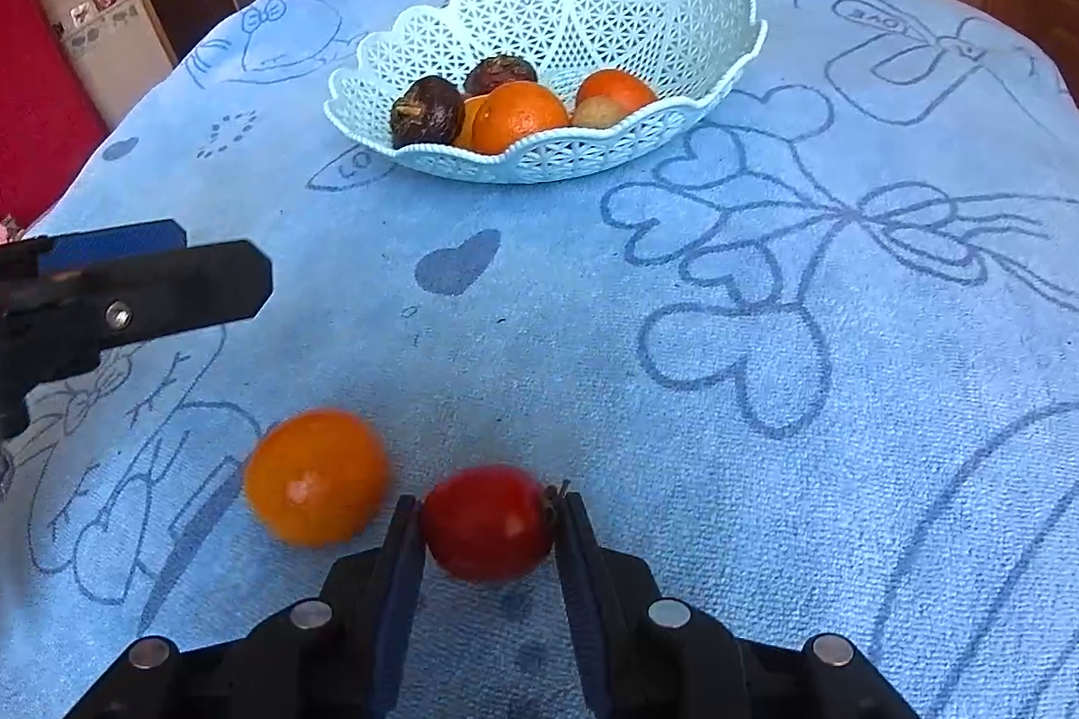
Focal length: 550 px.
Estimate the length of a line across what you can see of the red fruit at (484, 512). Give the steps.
True size ≈ 2.5 cm
Endpoints: (478, 468), (495, 581)
Apparent size = √((495 - 478)² + (581 - 468)²) = 114 px
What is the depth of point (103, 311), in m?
0.09
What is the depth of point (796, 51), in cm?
26.5
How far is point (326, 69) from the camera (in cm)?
43.8
